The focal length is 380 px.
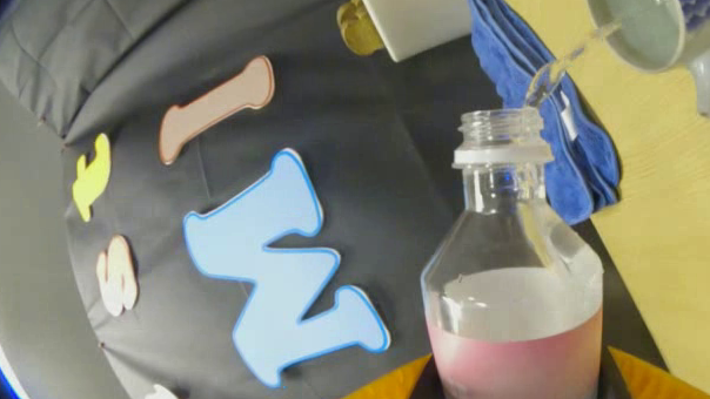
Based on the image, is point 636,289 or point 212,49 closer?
point 636,289

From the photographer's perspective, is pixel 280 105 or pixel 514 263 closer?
pixel 514 263

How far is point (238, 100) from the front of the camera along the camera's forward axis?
706mm

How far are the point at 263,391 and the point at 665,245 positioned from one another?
0.692m

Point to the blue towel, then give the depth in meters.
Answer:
[551,110], 0.388 meters

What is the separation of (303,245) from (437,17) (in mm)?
439

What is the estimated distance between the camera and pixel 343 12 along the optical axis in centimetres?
51.3

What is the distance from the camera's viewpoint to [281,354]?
58.6cm

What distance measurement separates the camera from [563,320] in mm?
84

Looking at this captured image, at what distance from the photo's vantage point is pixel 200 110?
2.471 feet

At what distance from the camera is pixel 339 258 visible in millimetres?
562

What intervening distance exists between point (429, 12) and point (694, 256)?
19.57 inches

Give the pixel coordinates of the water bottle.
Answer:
(518, 319)

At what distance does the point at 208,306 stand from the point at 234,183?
0.262 meters

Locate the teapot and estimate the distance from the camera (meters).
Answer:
(684, 1), 0.067 meters

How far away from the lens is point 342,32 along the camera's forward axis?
1.717 feet

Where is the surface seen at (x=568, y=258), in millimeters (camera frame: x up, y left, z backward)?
(-19, -57, -90)

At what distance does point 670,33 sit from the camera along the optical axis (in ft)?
0.308

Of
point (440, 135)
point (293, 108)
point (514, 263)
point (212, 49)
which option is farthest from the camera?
point (212, 49)

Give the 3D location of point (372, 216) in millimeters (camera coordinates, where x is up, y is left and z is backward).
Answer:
(-28, -25, -557)
